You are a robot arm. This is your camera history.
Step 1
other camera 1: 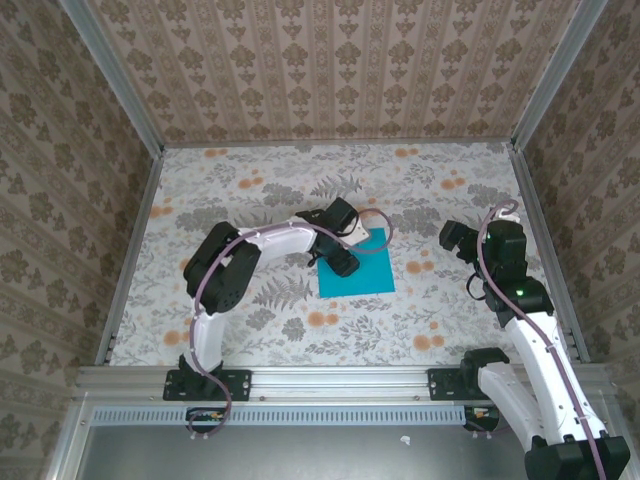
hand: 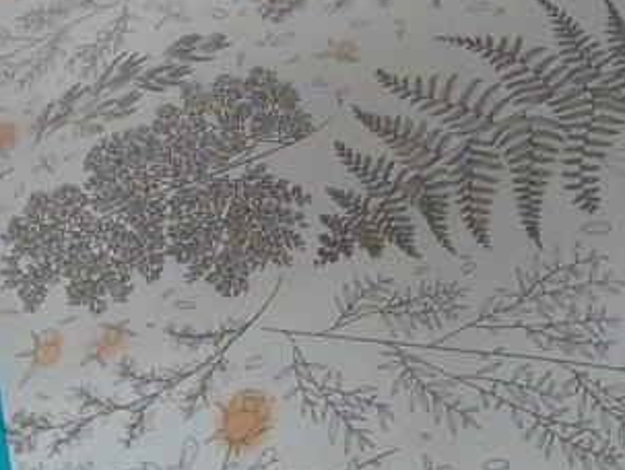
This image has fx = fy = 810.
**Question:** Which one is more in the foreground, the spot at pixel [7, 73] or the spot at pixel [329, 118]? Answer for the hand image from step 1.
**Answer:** spot at pixel [329, 118]

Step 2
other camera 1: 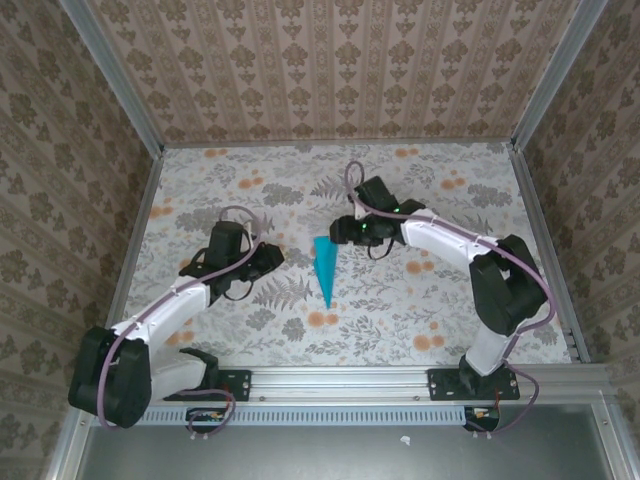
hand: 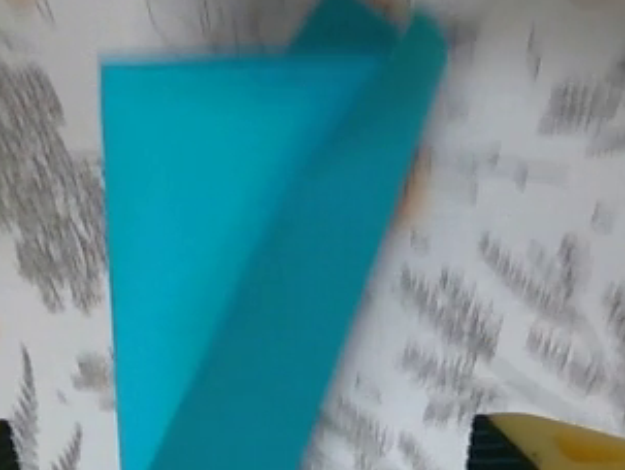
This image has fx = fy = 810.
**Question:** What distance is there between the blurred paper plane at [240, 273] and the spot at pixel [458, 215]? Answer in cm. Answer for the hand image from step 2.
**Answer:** 5

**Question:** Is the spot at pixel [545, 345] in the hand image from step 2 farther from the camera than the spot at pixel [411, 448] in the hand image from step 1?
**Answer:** no

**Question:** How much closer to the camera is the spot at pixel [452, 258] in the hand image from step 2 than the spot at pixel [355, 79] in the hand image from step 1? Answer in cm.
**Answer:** 17

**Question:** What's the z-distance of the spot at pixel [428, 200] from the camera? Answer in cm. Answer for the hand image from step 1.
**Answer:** 32

